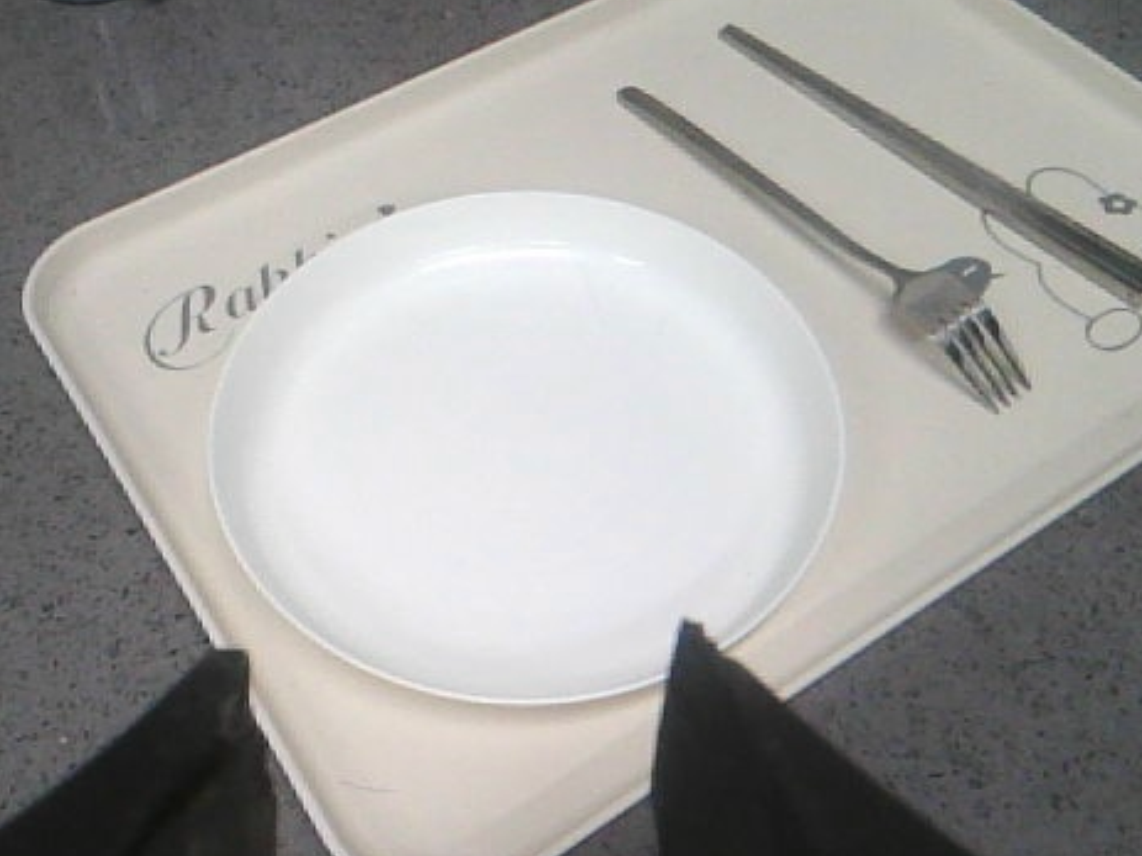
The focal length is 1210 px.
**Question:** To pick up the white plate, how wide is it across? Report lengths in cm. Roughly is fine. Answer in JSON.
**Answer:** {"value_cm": 18}

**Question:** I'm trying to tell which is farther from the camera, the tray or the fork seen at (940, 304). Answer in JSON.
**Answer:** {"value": "fork"}

